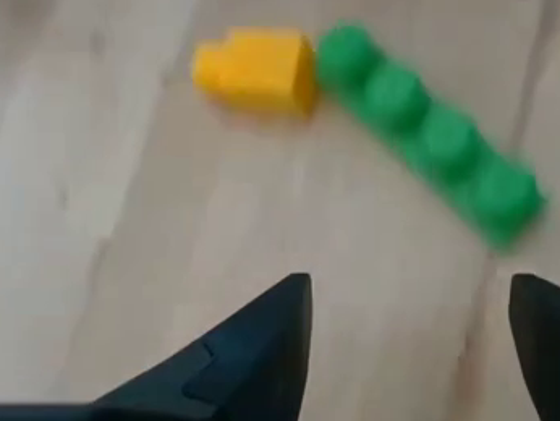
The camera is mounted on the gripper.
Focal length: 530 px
Compute the distance between the fingertips and the long green block at pixel (428, 135). (in centimetres) Leave out the unit.
12.8
